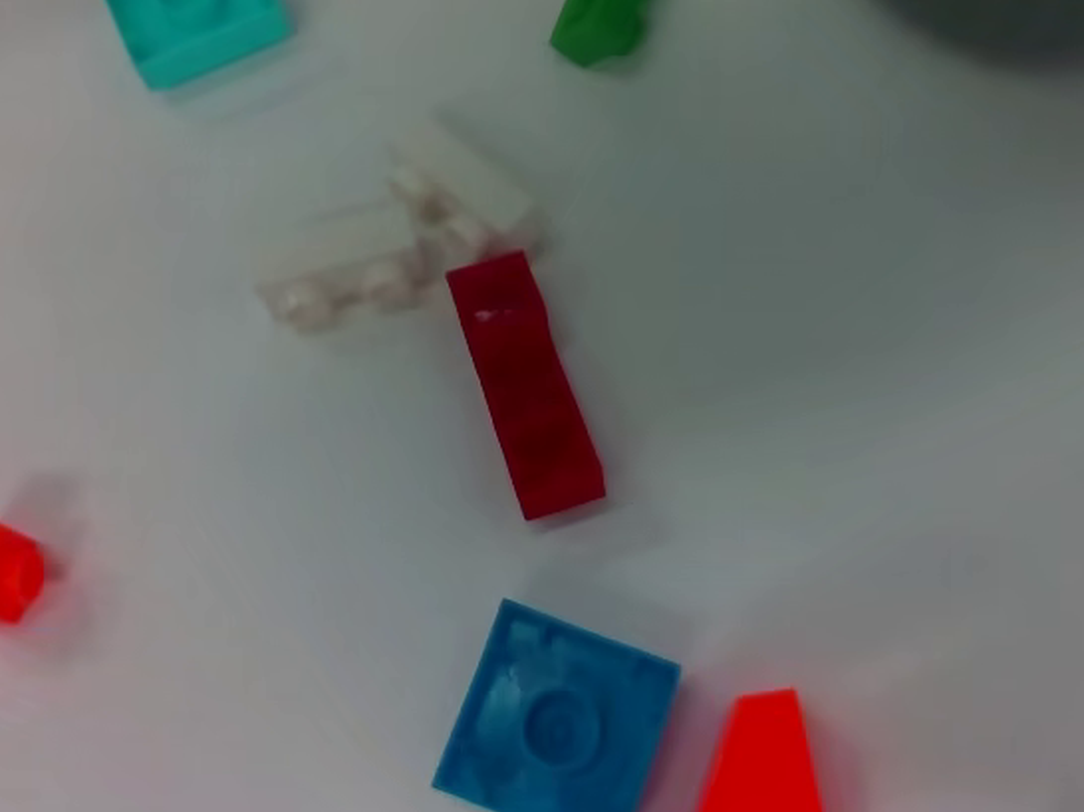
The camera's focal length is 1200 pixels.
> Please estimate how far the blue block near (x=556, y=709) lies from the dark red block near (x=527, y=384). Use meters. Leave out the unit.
0.06
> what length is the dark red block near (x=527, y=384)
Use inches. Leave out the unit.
2
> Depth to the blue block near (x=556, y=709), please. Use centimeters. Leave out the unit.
20
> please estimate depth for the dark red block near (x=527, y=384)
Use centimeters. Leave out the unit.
22
